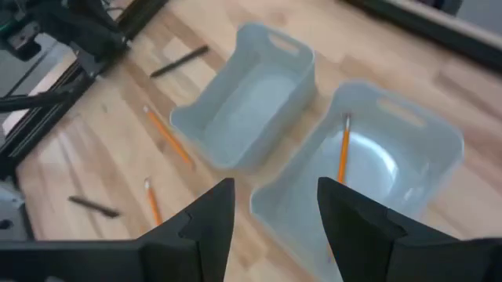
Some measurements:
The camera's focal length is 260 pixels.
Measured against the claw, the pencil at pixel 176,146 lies left.
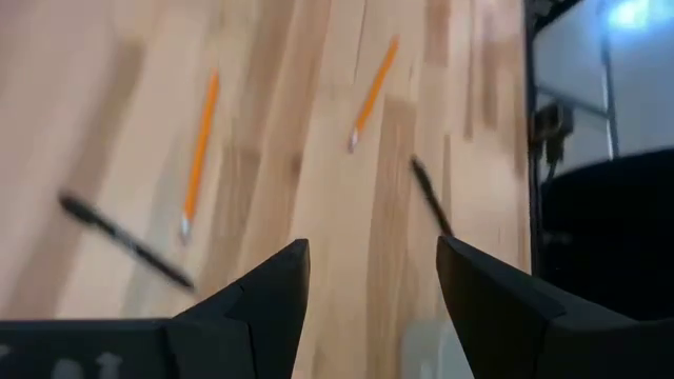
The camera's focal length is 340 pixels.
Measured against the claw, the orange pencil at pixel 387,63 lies right.
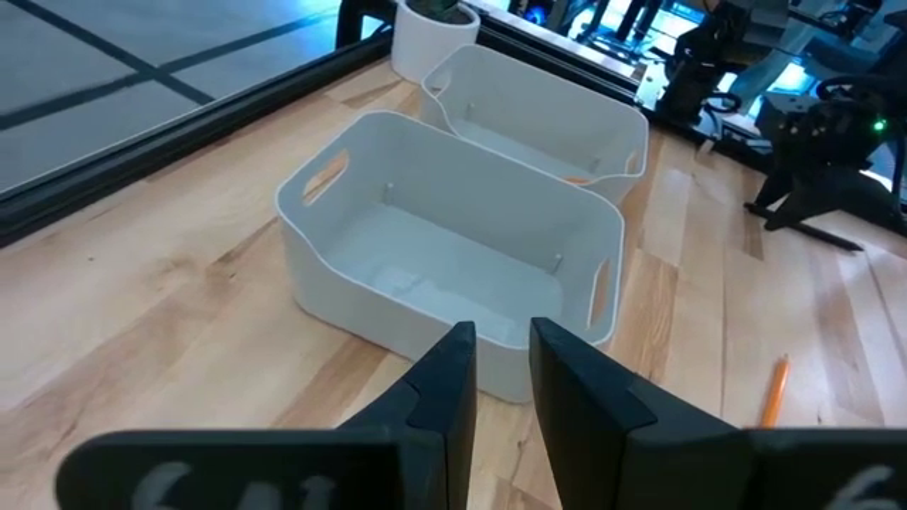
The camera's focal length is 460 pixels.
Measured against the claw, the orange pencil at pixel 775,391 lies right.
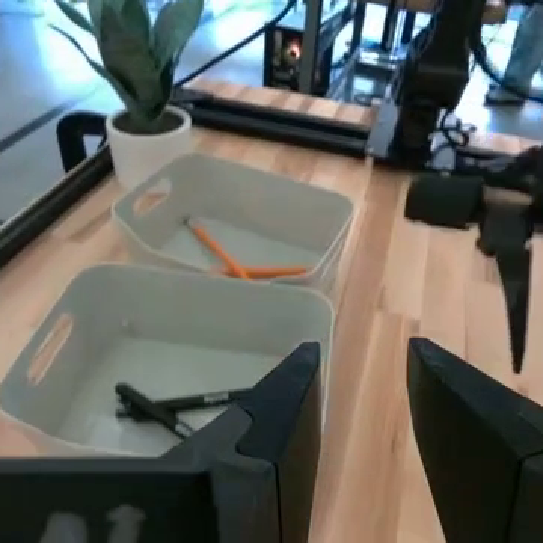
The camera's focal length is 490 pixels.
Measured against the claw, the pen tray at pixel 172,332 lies left.
